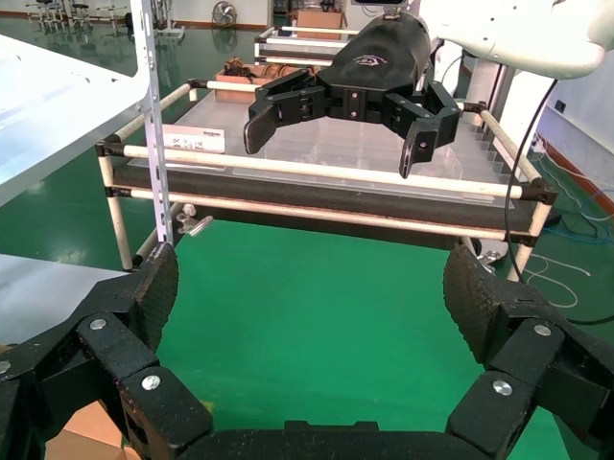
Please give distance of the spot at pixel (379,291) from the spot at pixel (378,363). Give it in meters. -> 0.146 meters
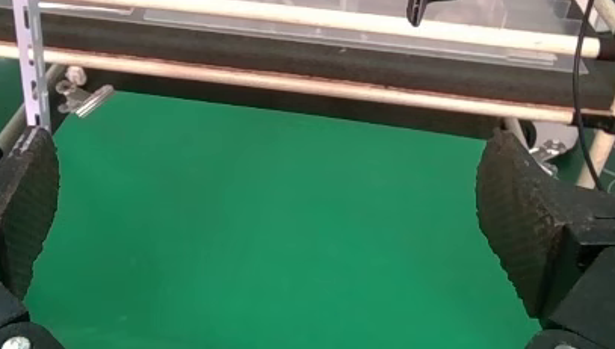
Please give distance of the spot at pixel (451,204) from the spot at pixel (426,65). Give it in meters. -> 0.321 meters
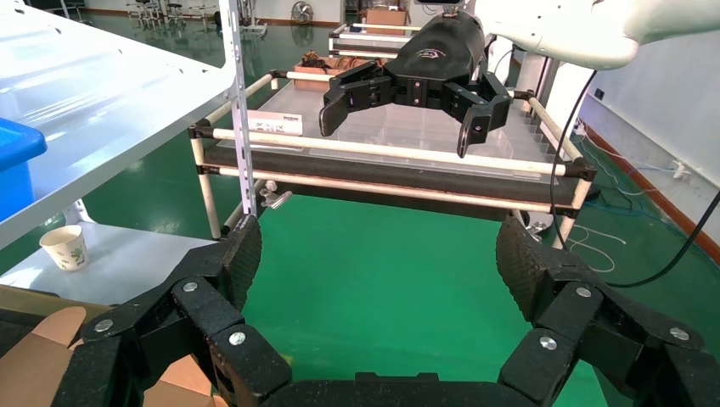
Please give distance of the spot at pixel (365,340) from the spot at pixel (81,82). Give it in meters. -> 0.564 meters
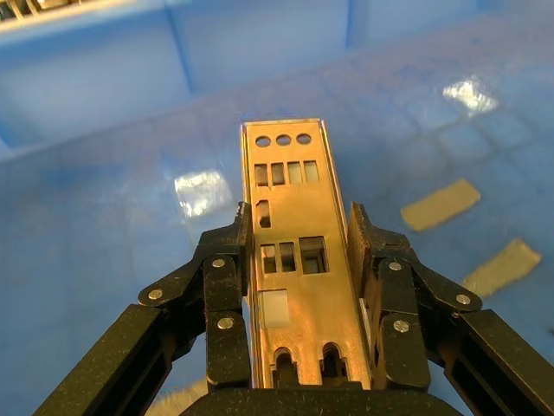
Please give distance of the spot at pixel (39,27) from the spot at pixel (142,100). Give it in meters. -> 0.071 meters
